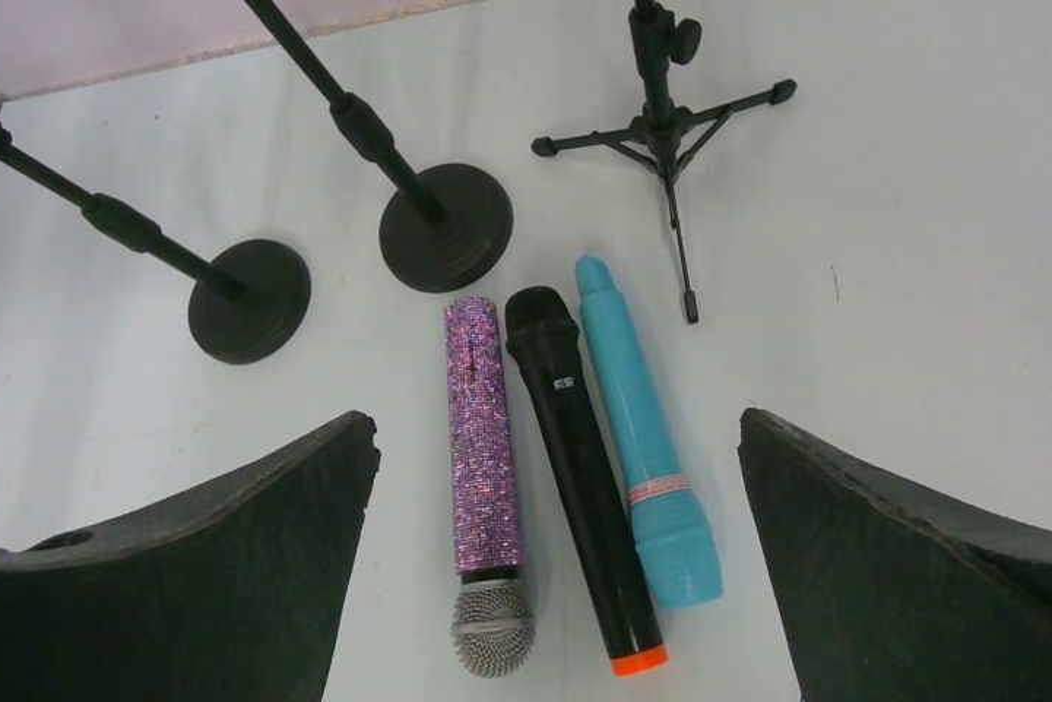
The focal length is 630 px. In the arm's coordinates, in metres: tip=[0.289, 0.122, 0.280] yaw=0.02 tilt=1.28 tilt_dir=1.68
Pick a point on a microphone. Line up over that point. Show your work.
Microphone: pixel (541, 325)
Where the gripper would land: (669, 528)
Offset right in the image ≈ -0.071 m
Offset up in the image ≈ 0.126 m
Image right, in the arm's axes = (cos(yaw), sin(yaw)) = (cos(0.02), sin(0.02)) = (1.000, 0.020)
Image up, in the arm's axes = (-sin(yaw), cos(yaw)) = (-0.020, 1.000)
Move = offset right × image right + offset up × image up = -0.071 × (1.000, 0.020) + 0.126 × (-0.020, 1.000) = (-0.074, 0.125) m
Target = tip + move = (0.289, 0.122) + (-0.074, 0.125) = (0.215, 0.247) m
Length of the move = √((-0.074)² + 0.125²) = 0.145 m
Lined up before moving (within 0.02 m)? 0.145 ≥ 0.02, so no
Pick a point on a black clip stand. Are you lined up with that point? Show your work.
Black clip stand: pixel (666, 40)
Where the gripper would land: (669, 528)
Offset right in the image ≈ 0.029 m
Offset up in the image ≈ 0.233 m
Image right, in the arm's axes = (cos(yaw), sin(yaw)) = (cos(0.02), sin(0.02)) = (1.000, 0.020)
Image up, in the arm's axes = (-sin(yaw), cos(yaw)) = (-0.020, 1.000)
Move = offset right × image right + offset up × image up = 0.029 × (1.000, 0.020) + 0.233 × (-0.020, 1.000) = (0.024, 0.234) m
Target = tip + move = (0.289, 0.122) + (0.024, 0.234) = (0.313, 0.356) m
Length of the move = √(0.024² + 0.234²) = 0.235 m
Lined up (within 0.02 m)? 0.235 ≥ 0.02, so no
